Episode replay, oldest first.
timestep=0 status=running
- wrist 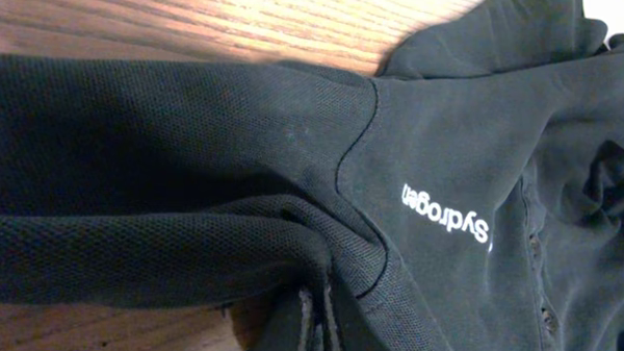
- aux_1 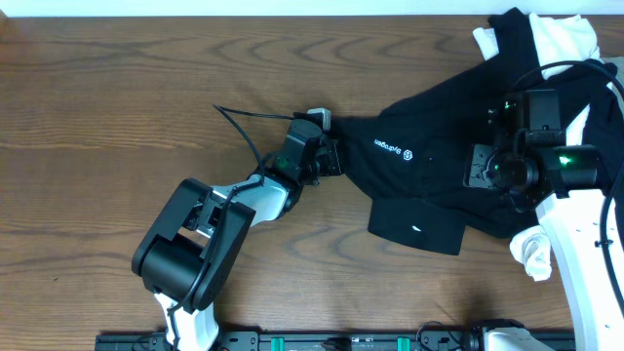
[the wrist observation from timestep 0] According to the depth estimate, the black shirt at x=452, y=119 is 21.5 cm from the camera.
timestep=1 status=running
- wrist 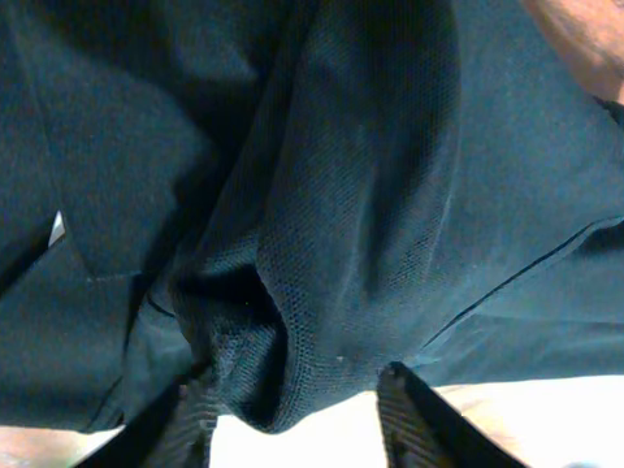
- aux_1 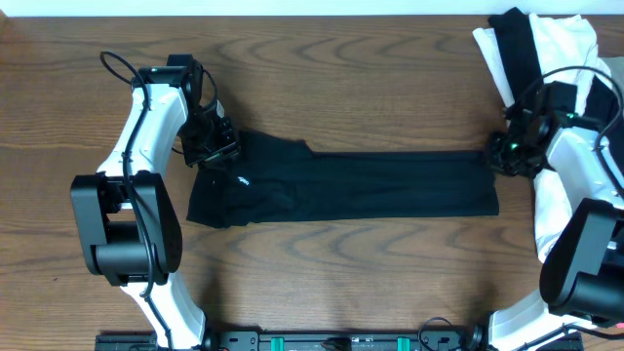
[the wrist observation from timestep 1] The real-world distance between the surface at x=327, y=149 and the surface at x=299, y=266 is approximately 2.9 cm.
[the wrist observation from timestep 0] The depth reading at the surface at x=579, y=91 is 32.7 cm.
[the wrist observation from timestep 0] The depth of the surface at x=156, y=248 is 8.7 cm.
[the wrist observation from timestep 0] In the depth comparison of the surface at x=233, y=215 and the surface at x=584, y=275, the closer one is the surface at x=233, y=215.
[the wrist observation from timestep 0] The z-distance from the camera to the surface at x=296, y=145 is 14.0 cm.
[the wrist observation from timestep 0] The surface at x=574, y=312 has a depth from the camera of 25.7 cm.
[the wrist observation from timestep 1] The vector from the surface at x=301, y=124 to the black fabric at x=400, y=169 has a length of 2.8 cm.
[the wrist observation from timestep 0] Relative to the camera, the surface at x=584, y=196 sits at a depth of 30.5 cm.
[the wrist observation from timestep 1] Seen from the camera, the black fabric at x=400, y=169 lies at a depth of 10.8 cm.
